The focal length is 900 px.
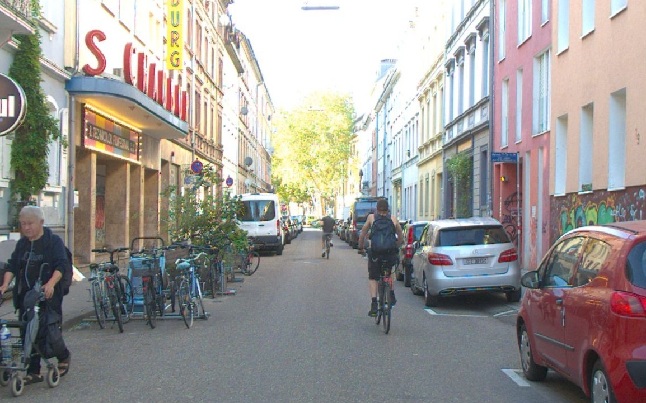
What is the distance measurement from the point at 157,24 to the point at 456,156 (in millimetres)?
12949

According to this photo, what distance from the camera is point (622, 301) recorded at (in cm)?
642

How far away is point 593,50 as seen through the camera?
19213mm

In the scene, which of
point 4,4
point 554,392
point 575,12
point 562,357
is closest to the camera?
point 562,357

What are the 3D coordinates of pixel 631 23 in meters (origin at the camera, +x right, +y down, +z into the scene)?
(5.75, -3.16, 16.82)

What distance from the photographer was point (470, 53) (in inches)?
1404

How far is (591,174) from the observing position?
65.0 feet

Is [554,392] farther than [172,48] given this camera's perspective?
No

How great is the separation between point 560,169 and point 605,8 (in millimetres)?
4602

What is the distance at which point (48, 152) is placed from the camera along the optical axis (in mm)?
20363

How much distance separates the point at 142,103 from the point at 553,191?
35.1 ft

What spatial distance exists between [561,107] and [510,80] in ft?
21.6

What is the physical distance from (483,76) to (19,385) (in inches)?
1066

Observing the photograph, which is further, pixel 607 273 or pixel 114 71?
pixel 114 71

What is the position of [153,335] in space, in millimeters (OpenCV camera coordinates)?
(-2271, 1718, 12147)

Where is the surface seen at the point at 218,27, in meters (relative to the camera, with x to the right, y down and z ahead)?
(-6.16, -9.76, 53.24)

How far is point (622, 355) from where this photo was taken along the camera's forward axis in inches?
248

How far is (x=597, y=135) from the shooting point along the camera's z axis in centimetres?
1870

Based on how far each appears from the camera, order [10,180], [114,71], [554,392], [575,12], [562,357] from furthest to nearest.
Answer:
[114,71]
[575,12]
[10,180]
[554,392]
[562,357]

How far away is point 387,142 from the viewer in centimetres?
7648

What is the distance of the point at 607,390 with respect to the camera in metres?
6.73

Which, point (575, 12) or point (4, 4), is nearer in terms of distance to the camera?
point (4, 4)

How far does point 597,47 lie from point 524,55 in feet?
24.6
